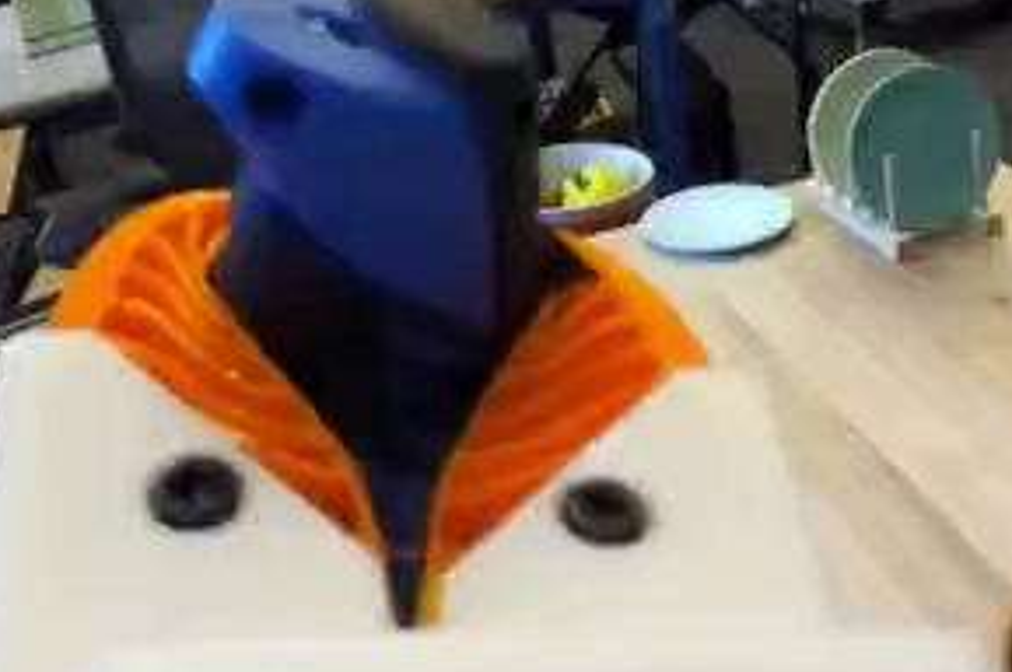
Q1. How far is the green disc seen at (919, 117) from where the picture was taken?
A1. 87.6 centimetres.

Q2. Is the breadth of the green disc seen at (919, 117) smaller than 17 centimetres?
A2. Yes.

